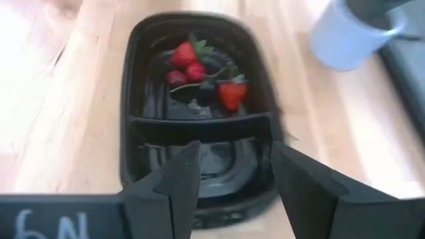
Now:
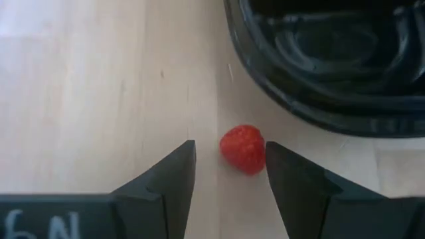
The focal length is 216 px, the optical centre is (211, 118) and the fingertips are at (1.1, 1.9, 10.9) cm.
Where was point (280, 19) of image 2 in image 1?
[153, 142]
